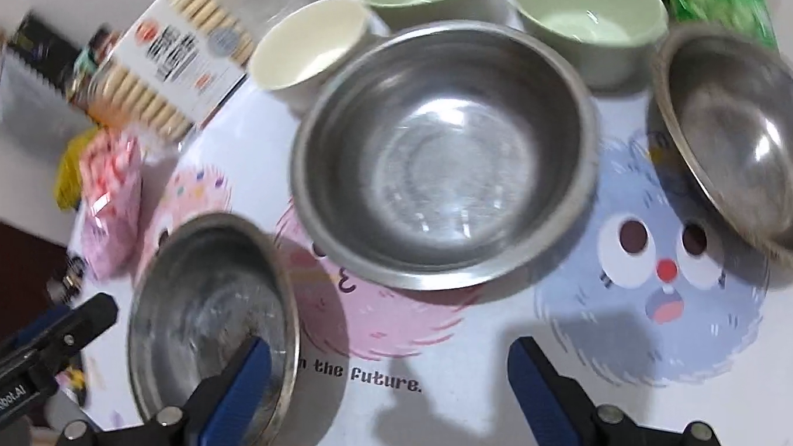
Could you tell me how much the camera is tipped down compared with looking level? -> 61°
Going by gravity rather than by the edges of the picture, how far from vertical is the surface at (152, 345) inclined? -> 29°
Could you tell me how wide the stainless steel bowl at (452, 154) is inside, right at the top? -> 17 cm
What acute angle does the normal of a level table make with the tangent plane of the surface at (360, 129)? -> 32°
